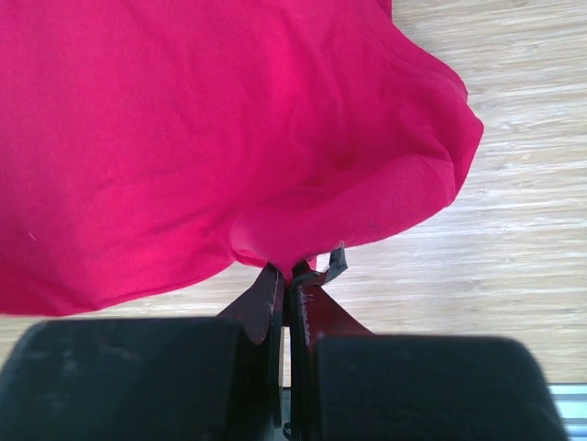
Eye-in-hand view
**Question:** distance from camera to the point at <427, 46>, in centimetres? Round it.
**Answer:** around 28 cm

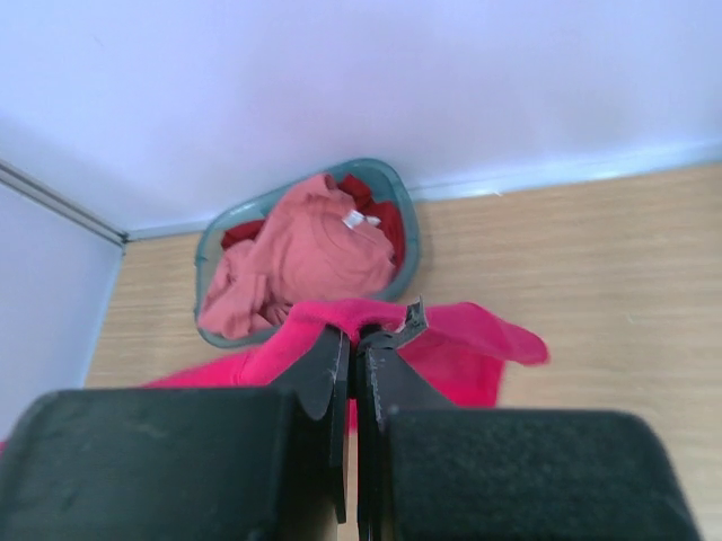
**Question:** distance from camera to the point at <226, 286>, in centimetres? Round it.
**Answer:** around 72 cm

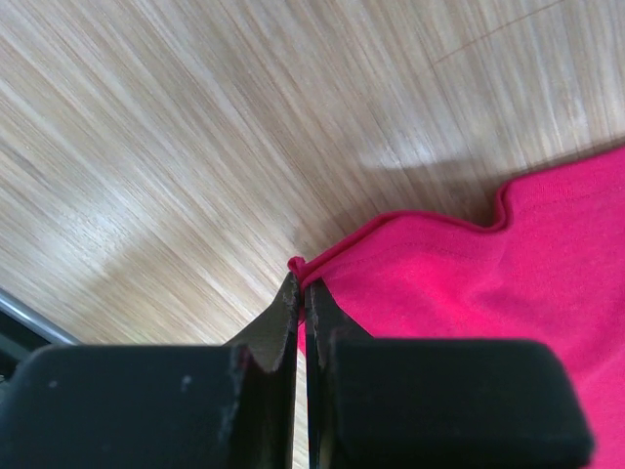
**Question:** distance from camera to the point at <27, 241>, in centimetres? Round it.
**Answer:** around 18 cm

